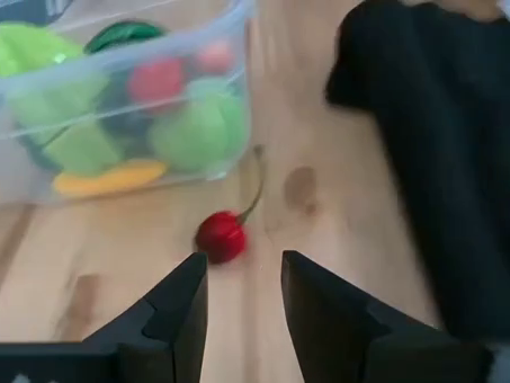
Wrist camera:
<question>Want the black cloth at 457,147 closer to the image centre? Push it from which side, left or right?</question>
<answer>right</answer>
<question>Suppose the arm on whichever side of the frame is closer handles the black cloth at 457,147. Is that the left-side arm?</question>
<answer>no</answer>
